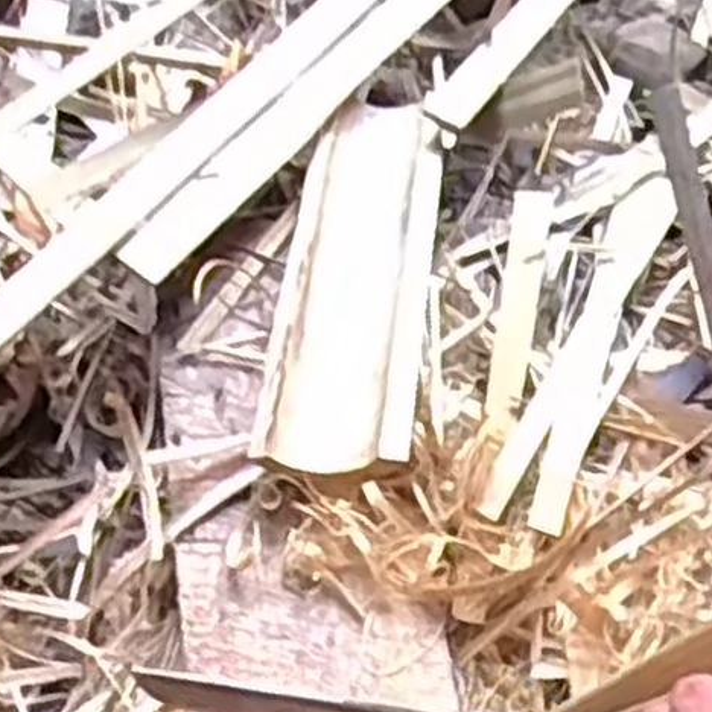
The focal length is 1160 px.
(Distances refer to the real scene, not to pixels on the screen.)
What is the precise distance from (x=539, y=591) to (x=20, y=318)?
0.281m

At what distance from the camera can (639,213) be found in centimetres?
62.1

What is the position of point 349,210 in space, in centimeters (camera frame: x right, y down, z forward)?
(-0.3, -7.4, 59.9)

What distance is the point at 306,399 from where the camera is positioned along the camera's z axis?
548mm

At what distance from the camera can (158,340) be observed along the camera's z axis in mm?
634

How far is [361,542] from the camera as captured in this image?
0.534 metres

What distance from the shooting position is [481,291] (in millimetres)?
597

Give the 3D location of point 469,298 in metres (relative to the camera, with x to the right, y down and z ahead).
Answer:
(0.058, -0.029, 0.597)

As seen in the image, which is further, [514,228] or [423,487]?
[514,228]

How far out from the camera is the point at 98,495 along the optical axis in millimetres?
589

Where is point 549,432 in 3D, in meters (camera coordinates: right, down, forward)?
(0.094, 0.037, 0.558)

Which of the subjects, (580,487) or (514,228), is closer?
(580,487)

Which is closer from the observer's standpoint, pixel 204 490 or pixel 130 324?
pixel 204 490

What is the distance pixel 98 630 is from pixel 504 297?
25.7 cm

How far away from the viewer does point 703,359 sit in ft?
1.956

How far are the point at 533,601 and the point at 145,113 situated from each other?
0.352 m

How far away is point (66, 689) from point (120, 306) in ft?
0.676

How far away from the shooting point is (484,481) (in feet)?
1.786

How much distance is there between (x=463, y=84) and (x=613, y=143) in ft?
0.318

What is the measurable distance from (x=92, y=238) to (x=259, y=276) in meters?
0.086

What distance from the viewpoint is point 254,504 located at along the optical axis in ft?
1.772
